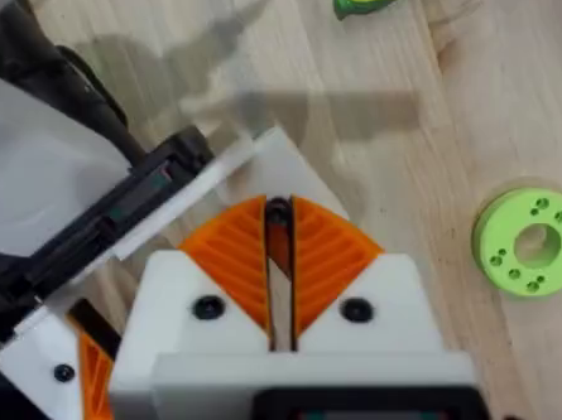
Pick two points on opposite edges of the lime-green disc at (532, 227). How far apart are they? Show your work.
Physical span ≈ 8.9 cm
Opposite edges: (532, 188), (532, 295)
Apparent span = 295 - 188 = 107 px
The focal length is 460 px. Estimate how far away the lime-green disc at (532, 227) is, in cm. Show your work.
Depth = focal length * physical span / apparent span = 460 * 8.9 / 107 = 38.3 cm
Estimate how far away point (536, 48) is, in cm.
36.1
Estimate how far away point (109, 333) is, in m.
0.236
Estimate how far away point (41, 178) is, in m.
0.161
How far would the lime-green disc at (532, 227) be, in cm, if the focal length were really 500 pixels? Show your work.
Depth = focal length * physical span / apparent span = 500 * 8.9 / 107 = 41.6 cm
